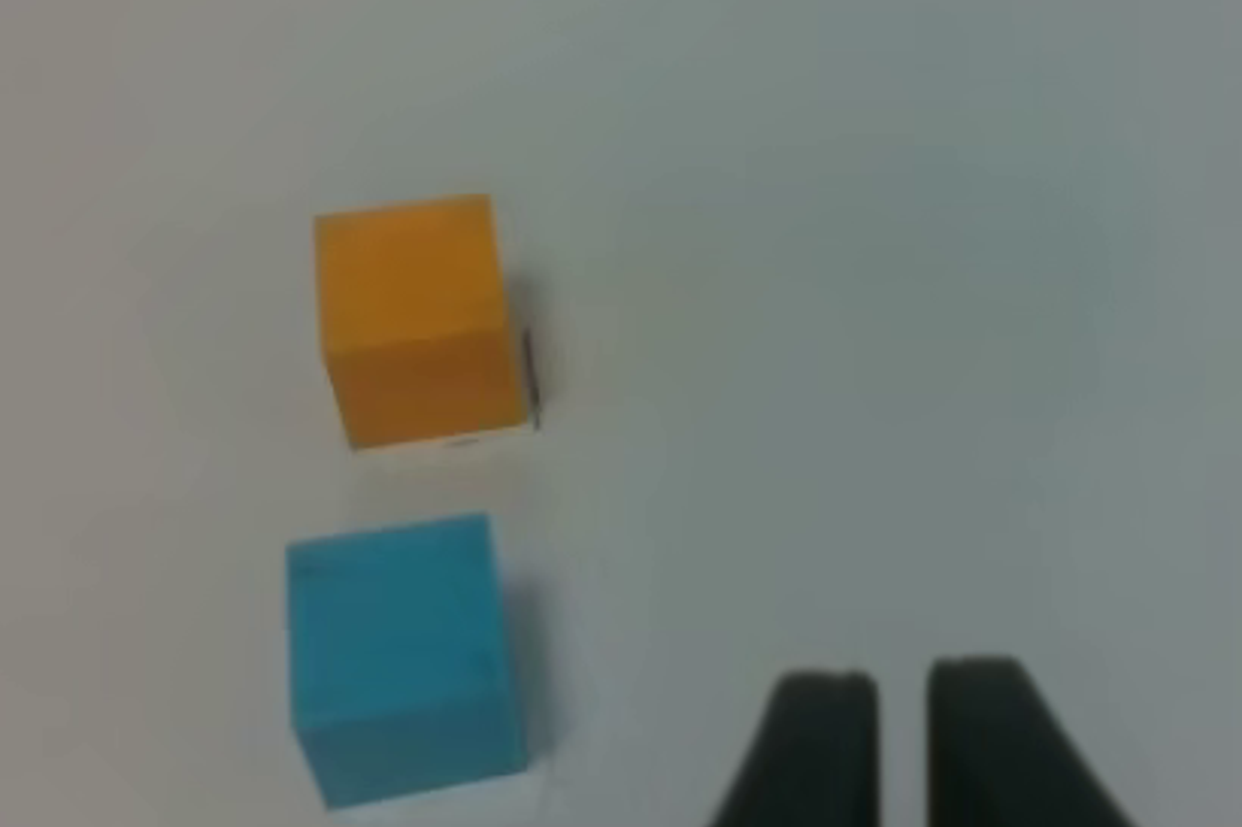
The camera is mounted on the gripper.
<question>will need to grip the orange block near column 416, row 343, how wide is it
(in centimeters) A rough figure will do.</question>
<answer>~4 cm</answer>
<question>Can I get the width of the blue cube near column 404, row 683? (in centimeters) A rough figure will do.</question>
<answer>~4 cm</answer>
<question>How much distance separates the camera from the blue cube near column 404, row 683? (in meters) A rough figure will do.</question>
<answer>~0.36 m</answer>
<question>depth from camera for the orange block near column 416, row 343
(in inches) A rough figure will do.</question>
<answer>~16 in</answer>
